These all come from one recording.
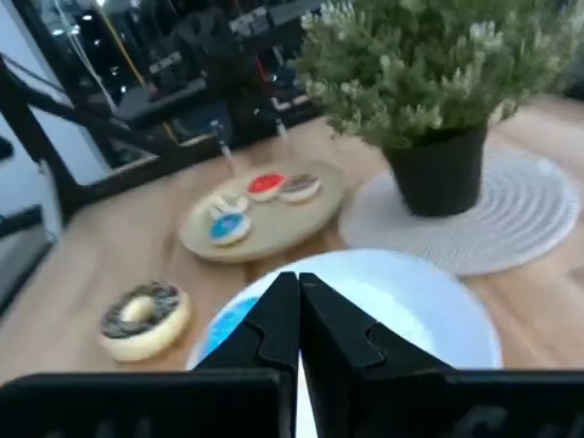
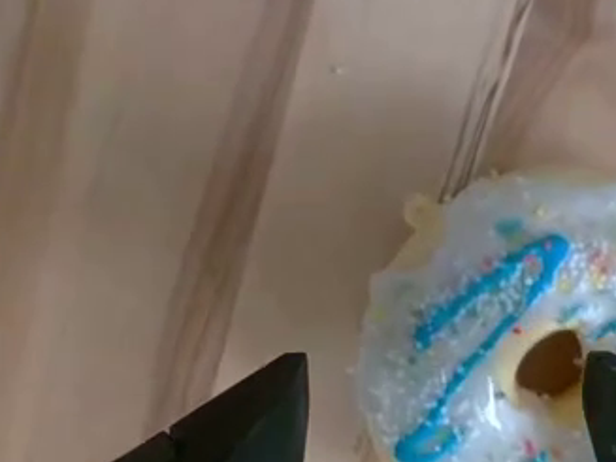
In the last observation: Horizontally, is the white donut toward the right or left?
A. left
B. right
B. right
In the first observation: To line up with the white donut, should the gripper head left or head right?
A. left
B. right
A. left
